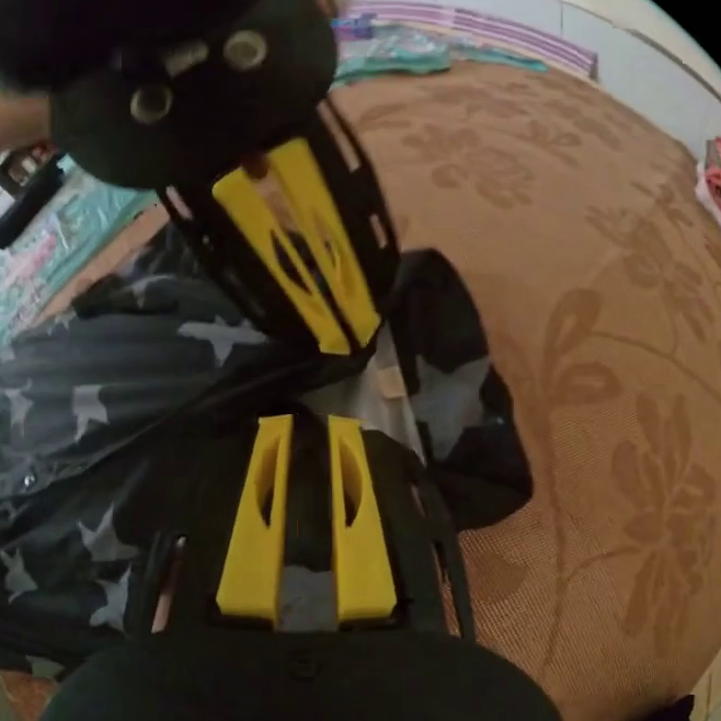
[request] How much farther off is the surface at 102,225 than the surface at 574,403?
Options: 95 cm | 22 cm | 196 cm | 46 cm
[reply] 22 cm
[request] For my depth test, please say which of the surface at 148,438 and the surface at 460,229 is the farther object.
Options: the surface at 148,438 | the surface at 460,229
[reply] the surface at 460,229
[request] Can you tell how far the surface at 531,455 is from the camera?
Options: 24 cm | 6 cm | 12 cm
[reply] 24 cm
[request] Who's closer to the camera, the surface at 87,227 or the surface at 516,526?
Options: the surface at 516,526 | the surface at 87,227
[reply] the surface at 516,526
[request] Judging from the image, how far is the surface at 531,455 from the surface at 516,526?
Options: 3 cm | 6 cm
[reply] 6 cm
